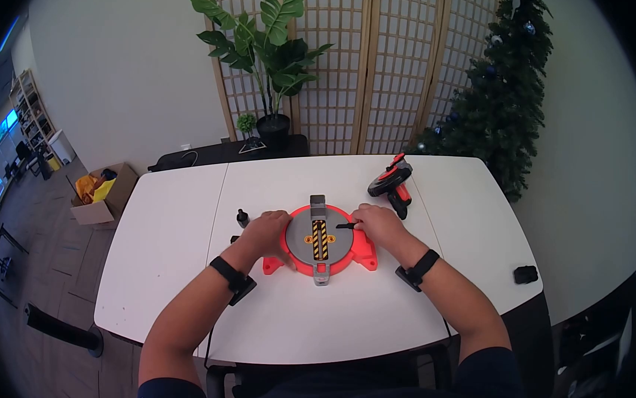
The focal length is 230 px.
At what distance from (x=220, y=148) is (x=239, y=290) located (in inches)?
43.53

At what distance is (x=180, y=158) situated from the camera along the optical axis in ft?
3.842

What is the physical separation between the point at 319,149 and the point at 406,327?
1201 mm

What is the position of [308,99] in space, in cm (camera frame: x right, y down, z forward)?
(-5.2, -55.2, 118.0)

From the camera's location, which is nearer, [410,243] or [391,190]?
[410,243]

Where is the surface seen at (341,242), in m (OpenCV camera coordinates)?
(0.052, 0.096, 0.495)

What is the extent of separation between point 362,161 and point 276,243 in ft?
1.405

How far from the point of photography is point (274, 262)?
48.1cm

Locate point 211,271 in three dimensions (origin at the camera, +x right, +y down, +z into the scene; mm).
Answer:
(-174, 118, 330)

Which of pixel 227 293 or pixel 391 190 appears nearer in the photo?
pixel 227 293

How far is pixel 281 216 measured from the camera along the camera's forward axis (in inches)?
19.10

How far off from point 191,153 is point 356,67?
3.475ft

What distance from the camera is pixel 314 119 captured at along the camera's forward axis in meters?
1.270

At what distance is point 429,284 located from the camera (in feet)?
1.112

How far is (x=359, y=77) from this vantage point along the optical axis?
1085 millimetres

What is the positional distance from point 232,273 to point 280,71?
2.646ft

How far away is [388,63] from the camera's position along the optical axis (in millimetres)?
1018

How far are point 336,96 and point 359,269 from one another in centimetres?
98.3

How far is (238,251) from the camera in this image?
1.189 ft

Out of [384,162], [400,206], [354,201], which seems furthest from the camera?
[384,162]

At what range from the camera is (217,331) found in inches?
15.56

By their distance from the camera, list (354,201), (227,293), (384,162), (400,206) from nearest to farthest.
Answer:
(227,293) < (400,206) < (354,201) < (384,162)

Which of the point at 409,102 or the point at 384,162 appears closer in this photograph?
the point at 384,162
